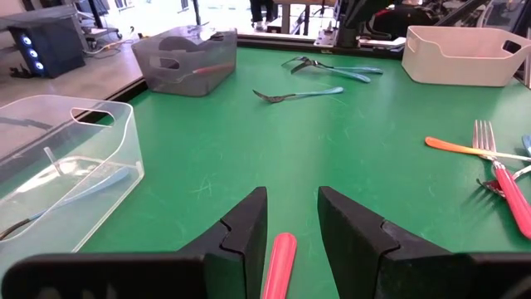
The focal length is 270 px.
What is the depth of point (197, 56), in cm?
44.7
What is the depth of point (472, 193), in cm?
29.1
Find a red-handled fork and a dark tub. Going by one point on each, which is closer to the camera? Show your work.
Red-handled fork: at (280, 264), depth ≈ 21.7 cm
Dark tub: at (184, 60), depth ≈ 44.7 cm
Depths: 21.7 < 44.7
Answer: red-handled fork
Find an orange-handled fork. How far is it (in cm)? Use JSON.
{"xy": [465, 149], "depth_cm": 35.1}
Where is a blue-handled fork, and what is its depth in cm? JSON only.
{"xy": [300, 94], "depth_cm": 49.3}
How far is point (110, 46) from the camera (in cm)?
343.0
